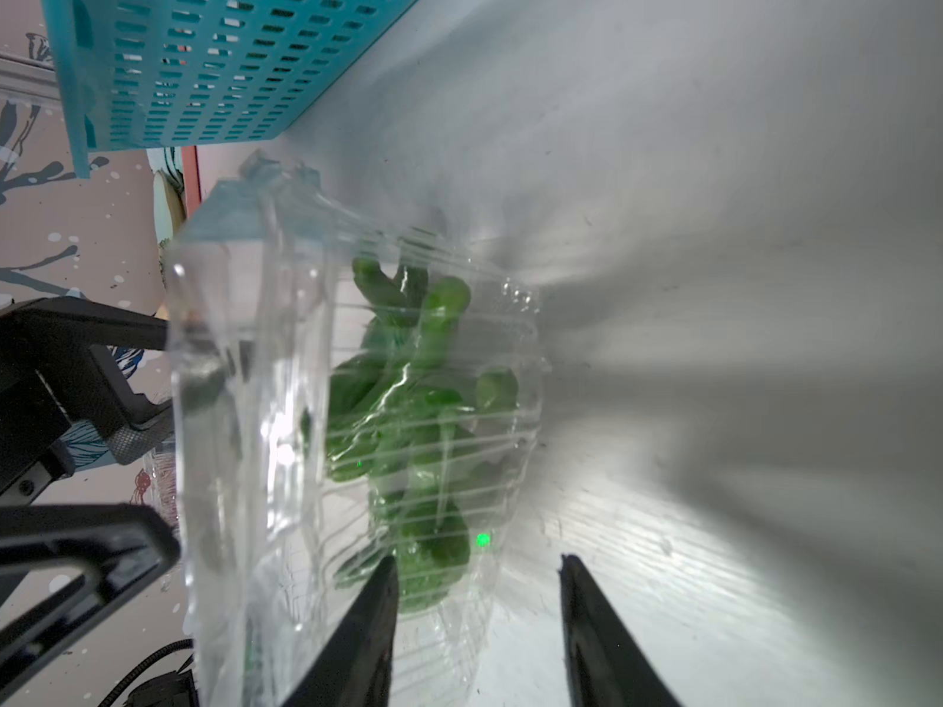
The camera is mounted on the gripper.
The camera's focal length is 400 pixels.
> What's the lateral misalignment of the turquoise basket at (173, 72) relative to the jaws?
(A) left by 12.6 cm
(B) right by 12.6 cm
(A) left by 12.6 cm
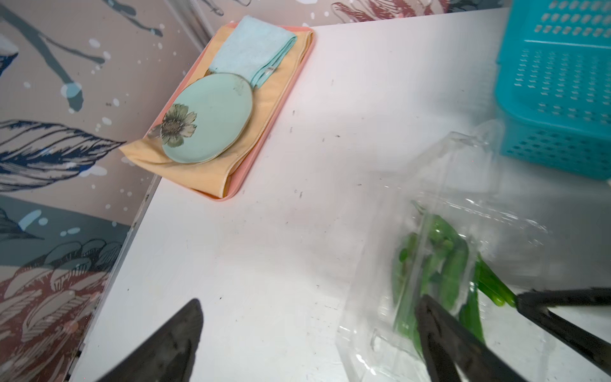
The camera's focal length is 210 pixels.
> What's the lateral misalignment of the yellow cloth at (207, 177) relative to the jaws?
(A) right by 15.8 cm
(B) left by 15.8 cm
(B) left by 15.8 cm
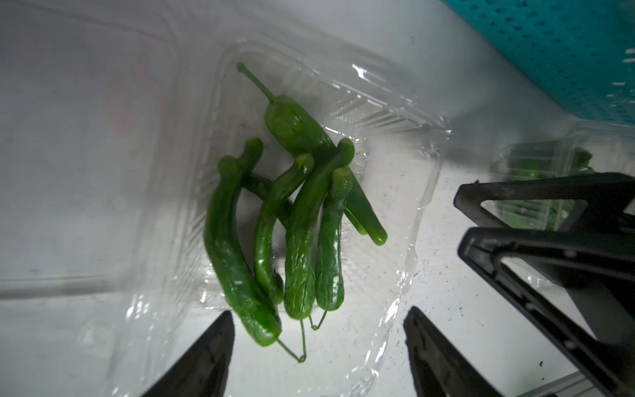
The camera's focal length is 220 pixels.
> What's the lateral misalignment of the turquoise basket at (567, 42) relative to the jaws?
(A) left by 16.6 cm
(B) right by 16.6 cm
(B) right by 16.6 cm
